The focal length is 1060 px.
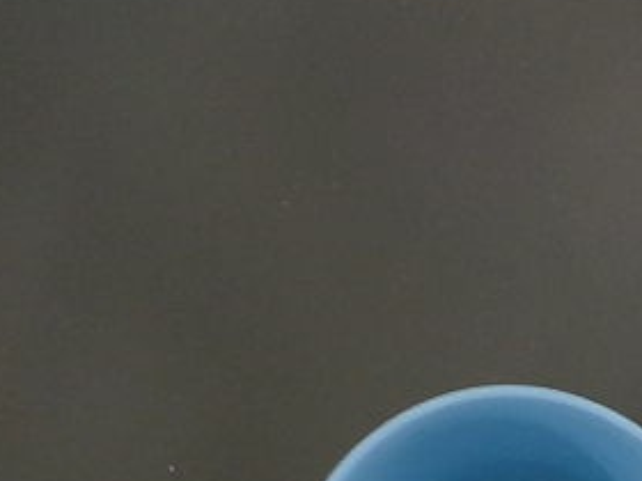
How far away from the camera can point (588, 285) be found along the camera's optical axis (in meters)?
0.261

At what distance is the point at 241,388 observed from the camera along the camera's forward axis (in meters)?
0.272

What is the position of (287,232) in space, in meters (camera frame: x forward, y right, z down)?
(0.278, -0.008, -0.002)

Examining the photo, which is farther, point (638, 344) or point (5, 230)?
point (5, 230)

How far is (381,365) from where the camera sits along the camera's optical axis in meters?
0.266

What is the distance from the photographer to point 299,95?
11.27 inches

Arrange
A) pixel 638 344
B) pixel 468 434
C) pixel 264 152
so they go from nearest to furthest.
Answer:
pixel 468 434
pixel 638 344
pixel 264 152

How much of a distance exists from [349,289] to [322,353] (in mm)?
17

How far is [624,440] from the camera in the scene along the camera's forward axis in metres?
0.180

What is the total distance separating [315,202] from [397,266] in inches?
1.10

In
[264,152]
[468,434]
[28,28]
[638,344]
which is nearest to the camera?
[468,434]

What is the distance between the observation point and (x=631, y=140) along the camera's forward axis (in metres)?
0.267

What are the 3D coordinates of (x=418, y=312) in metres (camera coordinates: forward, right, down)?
(0.268, 0.024, 0.018)

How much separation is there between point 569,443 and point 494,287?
74mm

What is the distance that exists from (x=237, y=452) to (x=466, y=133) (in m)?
0.098

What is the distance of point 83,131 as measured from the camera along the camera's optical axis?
0.295 meters

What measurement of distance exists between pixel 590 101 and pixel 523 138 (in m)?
0.020

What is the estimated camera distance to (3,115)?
30.0 cm

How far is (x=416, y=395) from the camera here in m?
0.263

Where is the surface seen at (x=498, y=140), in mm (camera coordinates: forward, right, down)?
(273, 46, -26)

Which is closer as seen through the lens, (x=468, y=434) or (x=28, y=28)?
(x=468, y=434)

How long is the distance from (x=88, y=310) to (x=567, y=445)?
0.449ft
